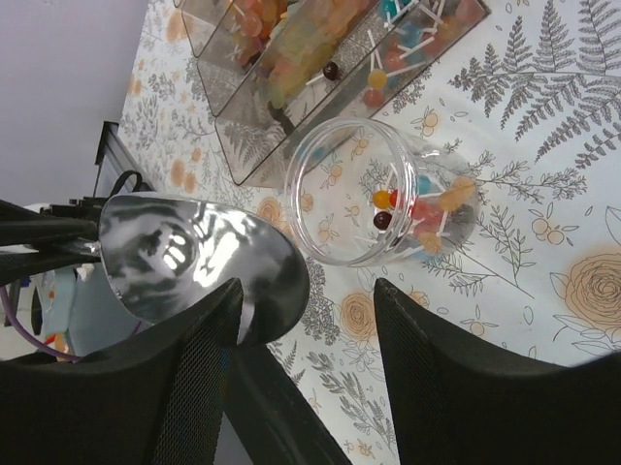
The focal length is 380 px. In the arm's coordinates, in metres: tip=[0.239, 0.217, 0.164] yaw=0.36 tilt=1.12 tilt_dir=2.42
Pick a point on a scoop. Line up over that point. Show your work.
Scoop: at (171, 249)
Spot straight below the gripper: (466, 273)
Gap right in the image: about -0.058 m
Gap up in the image: about 0.014 m
Image right, in the arm's axes = (cos(yaw), sin(yaw)) = (cos(0.36), sin(0.36)) = (0.936, 0.352)
Image up, in the arm's axes = (-sin(yaw), cos(yaw)) = (-0.352, 0.936)
Move = gap right * image right + gap up * image up = -0.058 * (0.936, 0.352) + 0.014 * (-0.352, 0.936) = (-0.059, -0.007) m
New position = tip + move = (0.239, 0.217) + (-0.059, -0.007) = (0.180, 0.210) m
Length of the move = sqrt((-0.059)^2 + (-0.007)^2) = 0.059 m
Lined up already (within 0.02 m)? 0.059 >= 0.02, so no
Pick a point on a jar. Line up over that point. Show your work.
Jar: at (375, 196)
Spot straight below the gripper: (466, 273)
Gap right in the image: about -0.058 m
Gap up in the image: about 0.056 m
Image right, in the arm's axes = (cos(yaw), sin(yaw)) = (cos(0.36), sin(0.36)) = (0.936, 0.352)
Image up, in the arm's axes = (-sin(yaw), cos(yaw)) = (-0.352, 0.936)
Move = gap right * image right + gap up * image up = -0.058 * (0.936, 0.352) + 0.056 * (-0.352, 0.936) = (-0.074, 0.032) m
New position = tip + move = (0.239, 0.217) + (-0.074, 0.032) = (0.165, 0.249) m
Length of the move = sqrt((-0.074)^2 + 0.032^2) = 0.081 m
Lined up already (within 0.02 m)? 0.081 >= 0.02, so no
